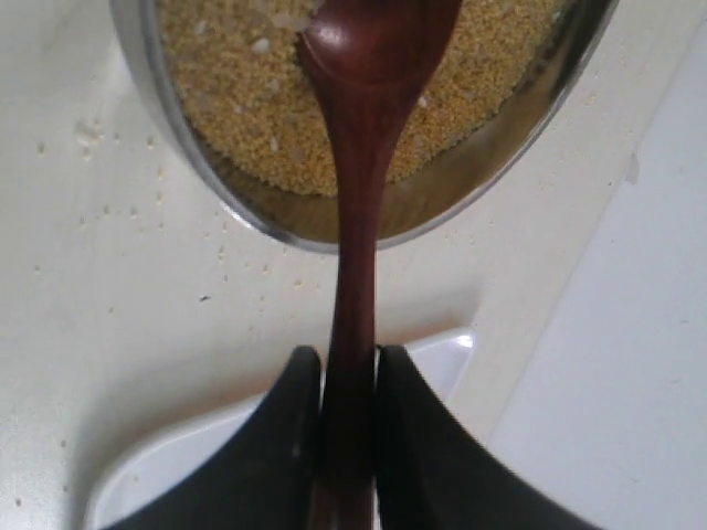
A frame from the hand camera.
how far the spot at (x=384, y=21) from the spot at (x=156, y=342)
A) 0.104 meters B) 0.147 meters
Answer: B) 0.147 meters
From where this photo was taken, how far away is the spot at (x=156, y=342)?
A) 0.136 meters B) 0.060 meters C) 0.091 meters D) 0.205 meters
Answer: D) 0.205 meters
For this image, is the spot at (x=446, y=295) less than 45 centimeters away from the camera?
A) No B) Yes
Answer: B) Yes
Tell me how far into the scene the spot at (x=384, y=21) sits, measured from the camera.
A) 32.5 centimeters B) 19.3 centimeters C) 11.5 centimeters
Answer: C) 11.5 centimeters
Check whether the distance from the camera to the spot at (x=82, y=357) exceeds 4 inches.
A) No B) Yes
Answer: B) Yes
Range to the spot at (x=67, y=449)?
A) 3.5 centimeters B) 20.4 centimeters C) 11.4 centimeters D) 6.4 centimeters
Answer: B) 20.4 centimeters
